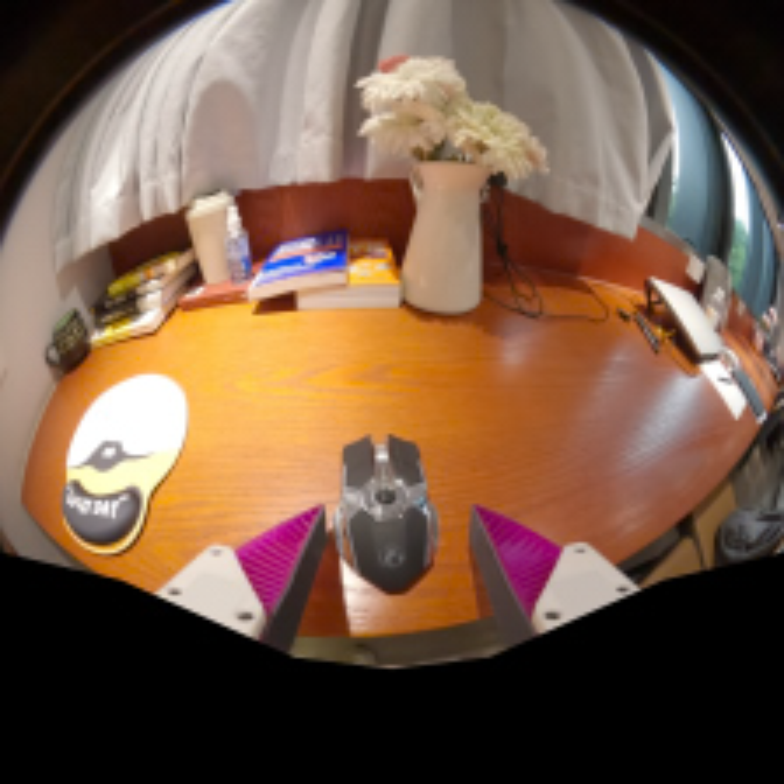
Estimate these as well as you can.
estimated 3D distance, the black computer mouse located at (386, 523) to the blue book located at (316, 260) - 388 mm
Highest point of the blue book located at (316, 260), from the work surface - 63 mm
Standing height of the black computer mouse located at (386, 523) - 38 mm
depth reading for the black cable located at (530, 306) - 475 mm
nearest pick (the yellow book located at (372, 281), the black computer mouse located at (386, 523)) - The black computer mouse
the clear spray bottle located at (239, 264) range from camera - 419 mm
